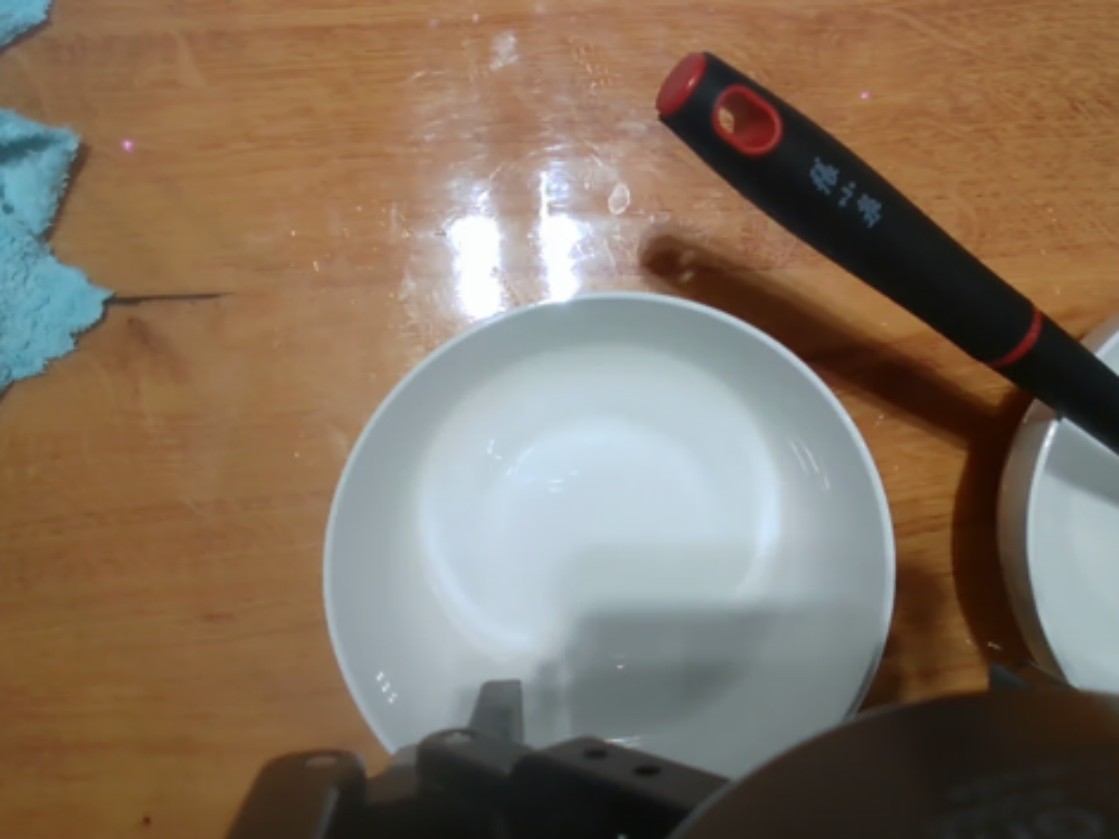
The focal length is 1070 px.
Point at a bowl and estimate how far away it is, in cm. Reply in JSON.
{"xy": [607, 535], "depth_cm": 41.8}
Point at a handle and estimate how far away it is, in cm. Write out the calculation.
Position in the image: (797, 174)
Edges: (932, 327), (980, 265)
Size in the image = √((980 - 932)² + (327 - 265)²) = 78 px
Actual size ≈ 2.1 cm
Distance from the camera = focal length · actual size / size in the image = 1070 · 2.1 / 78 = 28.8 cm
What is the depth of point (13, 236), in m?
0.419
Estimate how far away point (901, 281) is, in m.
0.299
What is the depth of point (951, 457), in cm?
42.8
